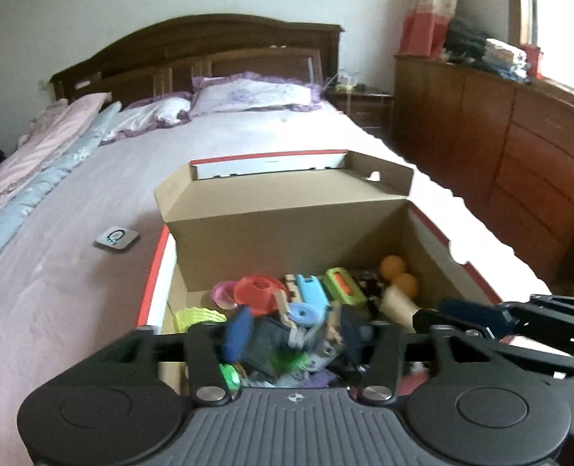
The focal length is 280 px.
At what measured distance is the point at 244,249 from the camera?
371 mm

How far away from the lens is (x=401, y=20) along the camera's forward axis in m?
1.605

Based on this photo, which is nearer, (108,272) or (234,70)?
(108,272)

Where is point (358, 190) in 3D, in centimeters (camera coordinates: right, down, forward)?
(10.5, -6.4, 40.7)

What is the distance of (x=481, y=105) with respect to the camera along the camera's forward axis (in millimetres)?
1118

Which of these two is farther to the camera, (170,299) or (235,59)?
(235,59)

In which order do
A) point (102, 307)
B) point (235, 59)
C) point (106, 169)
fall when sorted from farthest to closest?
point (235, 59) > point (106, 169) > point (102, 307)

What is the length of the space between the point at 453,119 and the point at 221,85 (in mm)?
1417

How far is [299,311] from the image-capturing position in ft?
1.152

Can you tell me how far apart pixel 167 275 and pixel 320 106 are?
1483 mm

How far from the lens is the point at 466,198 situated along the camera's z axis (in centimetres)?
136.3

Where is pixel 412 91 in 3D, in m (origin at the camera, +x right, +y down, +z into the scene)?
(0.885, -1.020, 1.699)

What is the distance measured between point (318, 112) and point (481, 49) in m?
1.172

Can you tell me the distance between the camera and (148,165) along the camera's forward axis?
0.864 meters

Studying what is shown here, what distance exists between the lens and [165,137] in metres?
1.145

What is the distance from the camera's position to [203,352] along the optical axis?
7.8 cm

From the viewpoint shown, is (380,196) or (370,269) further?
(370,269)

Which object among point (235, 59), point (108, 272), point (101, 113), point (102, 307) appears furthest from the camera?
point (235, 59)

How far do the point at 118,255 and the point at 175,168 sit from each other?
0.425 metres

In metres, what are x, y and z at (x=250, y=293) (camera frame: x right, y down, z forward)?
(-0.049, 0.079, 0.363)

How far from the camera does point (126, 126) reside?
51.69 inches

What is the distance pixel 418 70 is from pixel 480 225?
160.4 centimetres

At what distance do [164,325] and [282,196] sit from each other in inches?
9.25
